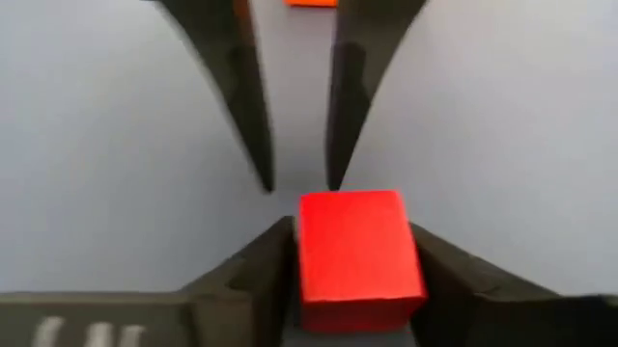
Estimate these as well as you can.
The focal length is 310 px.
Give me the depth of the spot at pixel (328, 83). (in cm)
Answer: 17.0 cm
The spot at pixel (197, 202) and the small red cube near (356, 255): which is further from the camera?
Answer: the spot at pixel (197, 202)
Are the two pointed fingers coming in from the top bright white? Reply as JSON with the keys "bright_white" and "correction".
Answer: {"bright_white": false, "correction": "The two pointed fingers at the top are dark, not bright white."}
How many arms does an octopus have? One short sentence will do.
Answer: An octopus has eight arms.
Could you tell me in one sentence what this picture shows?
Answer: A bright red cube sits between dark gripper parts at the bottom, with two dark pointed fingers reaching in from the top against a plain grey background.
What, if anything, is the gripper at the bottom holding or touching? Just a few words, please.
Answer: A red cube
